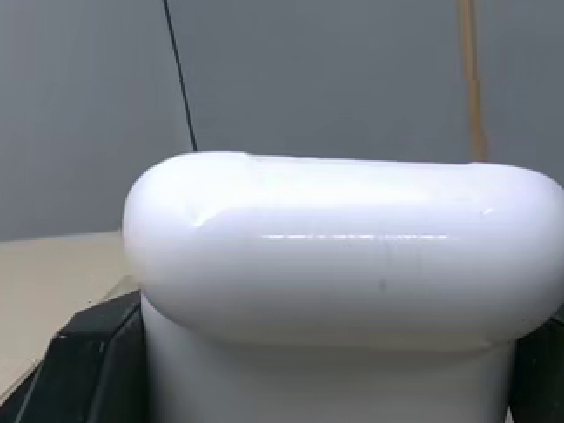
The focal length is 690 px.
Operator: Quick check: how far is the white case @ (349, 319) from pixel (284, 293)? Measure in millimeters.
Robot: 8 millimeters.
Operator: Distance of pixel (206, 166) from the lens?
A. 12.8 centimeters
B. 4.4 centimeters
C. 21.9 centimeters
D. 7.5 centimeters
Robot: D
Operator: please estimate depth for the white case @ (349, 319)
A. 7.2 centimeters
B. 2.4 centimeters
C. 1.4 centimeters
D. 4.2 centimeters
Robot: A
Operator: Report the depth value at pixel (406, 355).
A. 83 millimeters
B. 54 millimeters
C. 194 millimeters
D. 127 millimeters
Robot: A
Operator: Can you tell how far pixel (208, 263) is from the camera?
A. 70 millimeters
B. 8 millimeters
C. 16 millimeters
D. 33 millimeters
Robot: A
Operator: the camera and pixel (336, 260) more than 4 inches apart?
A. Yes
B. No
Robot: B
